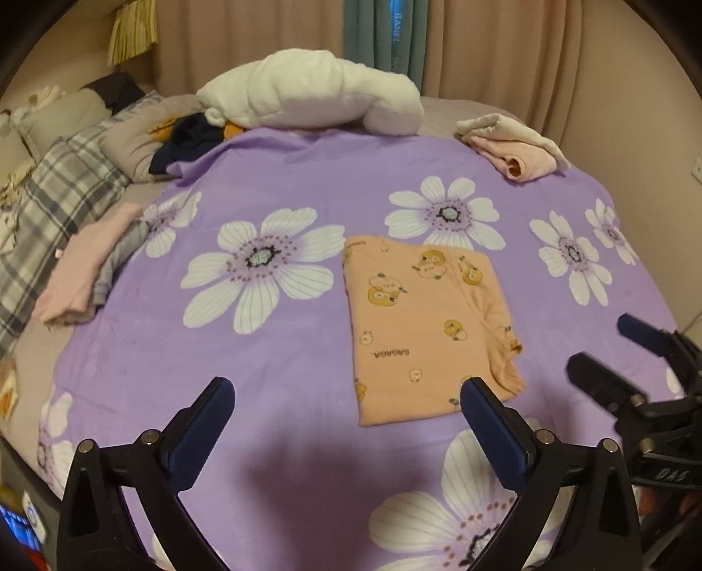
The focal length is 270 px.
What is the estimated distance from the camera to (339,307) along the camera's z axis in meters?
0.326

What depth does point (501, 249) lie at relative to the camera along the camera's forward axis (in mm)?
409

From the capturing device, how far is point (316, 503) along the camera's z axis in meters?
0.185

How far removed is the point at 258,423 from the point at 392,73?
2.180 feet

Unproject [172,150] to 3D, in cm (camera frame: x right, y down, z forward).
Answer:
(-45.7, -38.9, 50.5)

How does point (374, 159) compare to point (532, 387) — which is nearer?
point (532, 387)

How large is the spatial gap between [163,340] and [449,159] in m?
0.658

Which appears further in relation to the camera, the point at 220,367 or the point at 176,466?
the point at 220,367

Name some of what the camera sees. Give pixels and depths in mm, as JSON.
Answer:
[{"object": "sheet", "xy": [272, 176], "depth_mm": 509}, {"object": "shirt", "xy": [426, 325], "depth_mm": 278}]

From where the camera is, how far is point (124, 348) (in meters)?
0.269

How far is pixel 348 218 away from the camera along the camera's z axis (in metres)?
0.441

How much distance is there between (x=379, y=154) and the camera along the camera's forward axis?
535 mm

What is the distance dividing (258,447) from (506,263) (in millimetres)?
432

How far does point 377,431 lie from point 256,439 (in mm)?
114

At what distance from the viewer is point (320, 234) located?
413 millimetres

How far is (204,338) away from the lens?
0.289m

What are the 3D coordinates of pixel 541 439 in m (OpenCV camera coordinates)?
(0.060, 0.043, 0.061)

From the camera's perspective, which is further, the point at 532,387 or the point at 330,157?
the point at 330,157
